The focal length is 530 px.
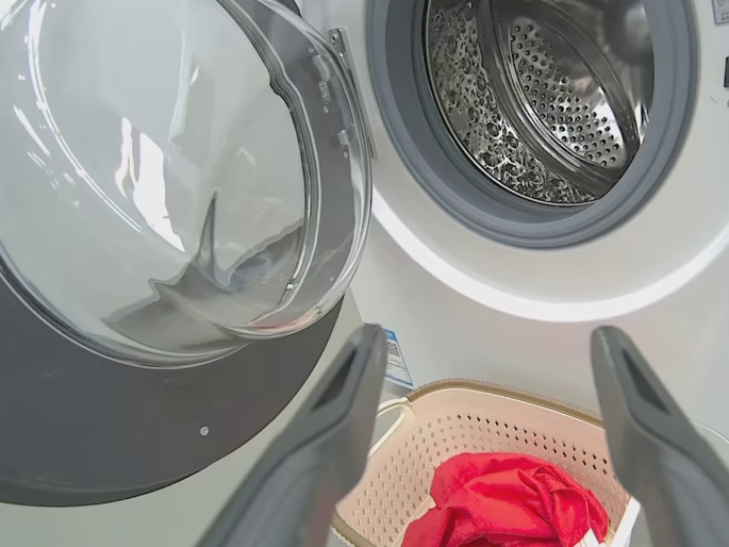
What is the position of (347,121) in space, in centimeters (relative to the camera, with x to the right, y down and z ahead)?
(-1.5, -12.9, 46.1)

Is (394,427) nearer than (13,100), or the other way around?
(13,100)

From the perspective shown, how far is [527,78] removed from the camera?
53.0 cm

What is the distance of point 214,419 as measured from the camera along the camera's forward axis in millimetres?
424

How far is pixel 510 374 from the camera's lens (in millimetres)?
623

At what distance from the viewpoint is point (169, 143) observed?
0.350m

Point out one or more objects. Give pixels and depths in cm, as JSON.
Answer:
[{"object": "perforated steel drum", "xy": [542, 70], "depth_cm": 52.8}, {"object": "door", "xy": [104, 155], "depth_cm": 32.4}]

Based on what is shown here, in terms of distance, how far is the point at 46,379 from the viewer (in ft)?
1.046

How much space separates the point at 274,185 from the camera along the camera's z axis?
1.338ft

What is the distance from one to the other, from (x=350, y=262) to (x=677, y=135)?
0.900 feet

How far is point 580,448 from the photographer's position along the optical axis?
531mm

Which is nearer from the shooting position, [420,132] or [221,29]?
[221,29]

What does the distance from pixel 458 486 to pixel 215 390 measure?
24.9 centimetres

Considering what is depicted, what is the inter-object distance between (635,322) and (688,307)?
5.4 centimetres

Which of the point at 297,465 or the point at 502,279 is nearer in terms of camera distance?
the point at 297,465

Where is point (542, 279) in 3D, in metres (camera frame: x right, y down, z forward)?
(0.186, 0.006, 0.537)

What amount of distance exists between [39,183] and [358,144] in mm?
239

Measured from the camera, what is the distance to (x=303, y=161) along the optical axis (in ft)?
1.405
